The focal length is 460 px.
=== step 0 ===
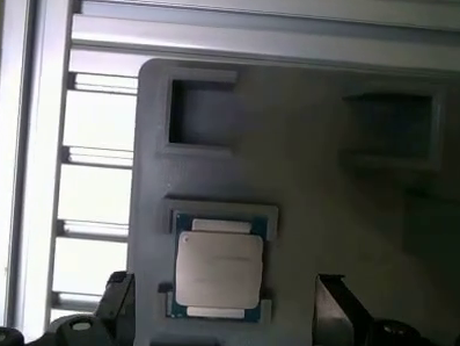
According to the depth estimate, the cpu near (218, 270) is 23 centimeters from the camera.
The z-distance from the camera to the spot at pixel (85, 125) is 24 centimeters.
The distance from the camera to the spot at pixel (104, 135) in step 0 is 24 centimeters.
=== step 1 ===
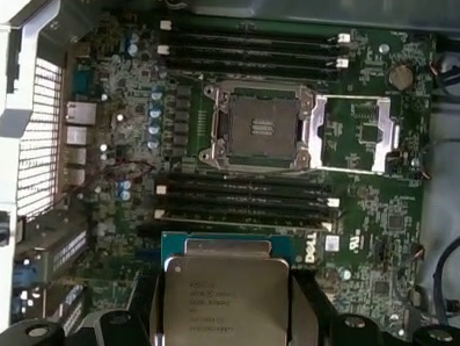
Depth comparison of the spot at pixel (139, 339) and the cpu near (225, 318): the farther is the cpu near (225, 318).
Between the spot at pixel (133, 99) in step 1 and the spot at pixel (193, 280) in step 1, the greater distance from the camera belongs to the spot at pixel (133, 99) in step 1.
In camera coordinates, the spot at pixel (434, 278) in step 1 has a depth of 42 centimeters.
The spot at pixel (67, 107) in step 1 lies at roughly 35 centimeters from the camera.
